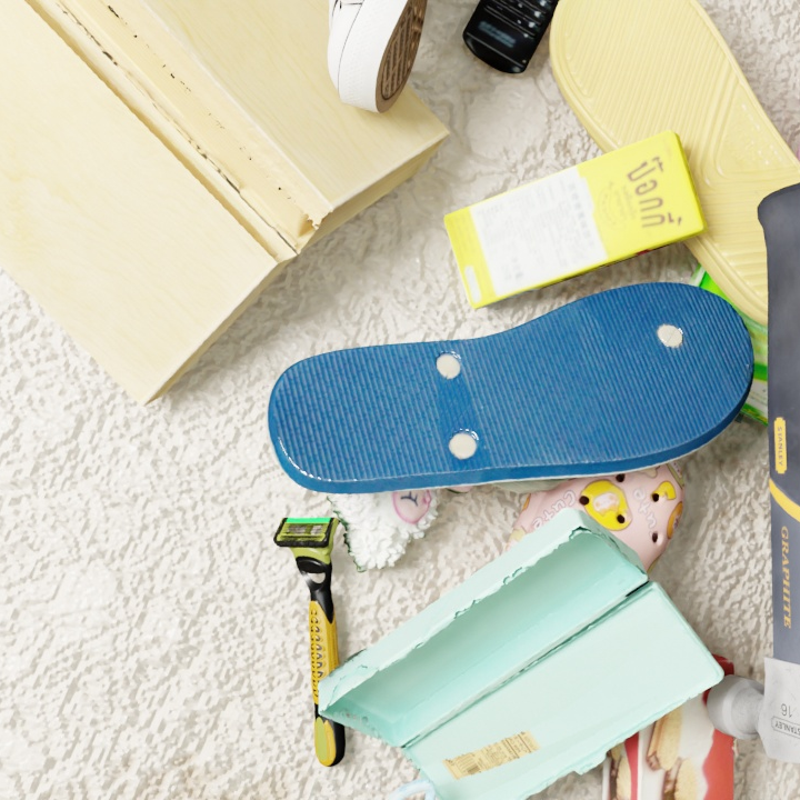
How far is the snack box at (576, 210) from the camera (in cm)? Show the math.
Edges: (454, 258), (692, 180)
Real size across the line of sight ≈ 14.9 cm
Apparent size = √((692 - 454)² + (258 - 180)²) = 250 px
Focal length ≈ 1020 px
Depth = focal length × real size / apparent size = 1020 × 14.9 / 250 = 60.8 cm
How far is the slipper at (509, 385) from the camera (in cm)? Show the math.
Edges: (276, 456), (752, 352)
Real size across the line of sight ≈ 28.4 cm
Apparent size = √((752 - 276)² + (456 - 352)²) = 487 px
Depth = focal length × real size / apparent size = 1020 × 28.4 / 487 = 59.5 cm
